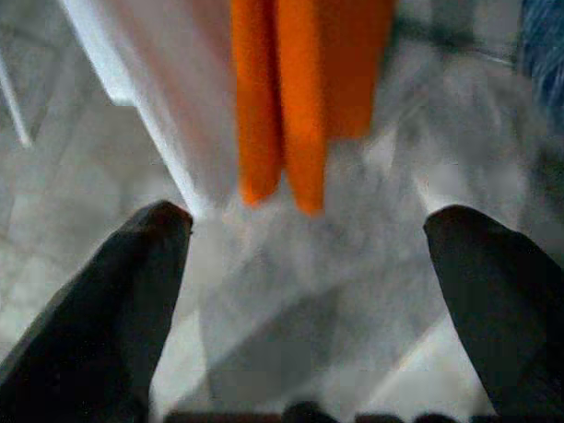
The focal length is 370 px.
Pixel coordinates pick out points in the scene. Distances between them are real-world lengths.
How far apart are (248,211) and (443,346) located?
39.5 centimetres

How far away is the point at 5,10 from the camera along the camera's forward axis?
922 mm

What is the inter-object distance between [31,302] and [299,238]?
50.9 cm

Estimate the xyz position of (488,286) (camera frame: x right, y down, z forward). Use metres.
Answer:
(0.041, 0.015, 0.074)

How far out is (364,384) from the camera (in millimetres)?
588

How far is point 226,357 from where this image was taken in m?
0.623

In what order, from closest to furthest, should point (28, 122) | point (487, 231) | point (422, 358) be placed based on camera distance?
point (487, 231) → point (422, 358) → point (28, 122)

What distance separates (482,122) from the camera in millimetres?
704

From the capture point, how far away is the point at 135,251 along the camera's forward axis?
72 millimetres

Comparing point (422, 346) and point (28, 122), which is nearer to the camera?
point (422, 346)

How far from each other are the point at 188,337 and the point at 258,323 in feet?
0.401

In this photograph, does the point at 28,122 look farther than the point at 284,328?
Yes

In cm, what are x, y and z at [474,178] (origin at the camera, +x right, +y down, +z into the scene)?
(34.4, -6.0, 67.1)

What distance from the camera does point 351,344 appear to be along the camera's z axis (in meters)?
0.606

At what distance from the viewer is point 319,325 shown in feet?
2.032

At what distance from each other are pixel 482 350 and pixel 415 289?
58.2cm

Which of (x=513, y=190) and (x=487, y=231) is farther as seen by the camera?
(x=513, y=190)

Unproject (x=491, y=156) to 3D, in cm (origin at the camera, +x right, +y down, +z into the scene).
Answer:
(38.2, -10.1, 68.1)

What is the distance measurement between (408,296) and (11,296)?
0.718 metres

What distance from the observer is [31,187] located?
78.1 centimetres

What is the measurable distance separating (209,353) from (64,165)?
506mm

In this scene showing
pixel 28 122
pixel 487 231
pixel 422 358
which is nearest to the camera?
pixel 487 231

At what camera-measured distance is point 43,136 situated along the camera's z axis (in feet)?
2.674
